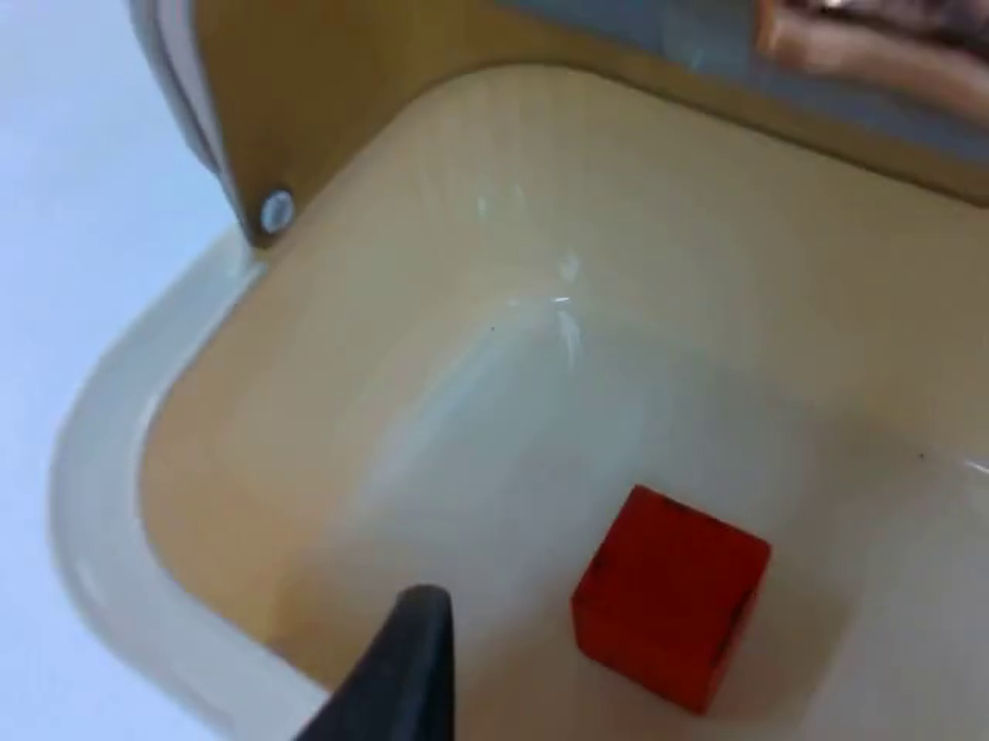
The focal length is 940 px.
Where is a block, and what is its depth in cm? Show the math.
Pixel: (672, 593)
Edge pixels: (590, 564), (739, 631)
Apparent size = sqrt((739 - 590)^2 + (631 - 564)^2) = 163 px
Physical size: about 4.9 cm
Depth = focal length * physical size / apparent size = 940 * 4.9 / 163 = 28.3 cm
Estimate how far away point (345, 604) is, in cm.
36.1
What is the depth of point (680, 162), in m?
0.341
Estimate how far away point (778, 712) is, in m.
0.323
